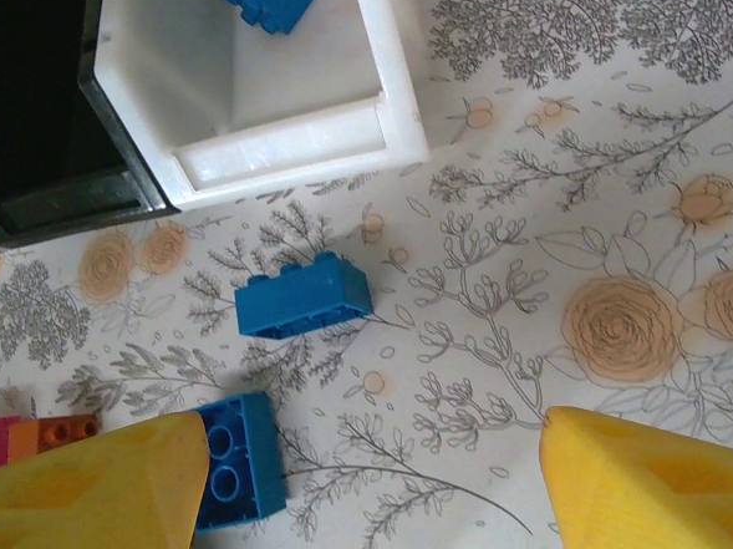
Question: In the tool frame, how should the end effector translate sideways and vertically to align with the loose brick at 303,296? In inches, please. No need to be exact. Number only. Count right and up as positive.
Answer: (-1, -1)

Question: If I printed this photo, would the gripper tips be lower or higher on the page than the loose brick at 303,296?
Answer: lower

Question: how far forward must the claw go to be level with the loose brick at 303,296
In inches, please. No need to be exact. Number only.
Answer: 4

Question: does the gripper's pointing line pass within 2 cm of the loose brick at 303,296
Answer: no

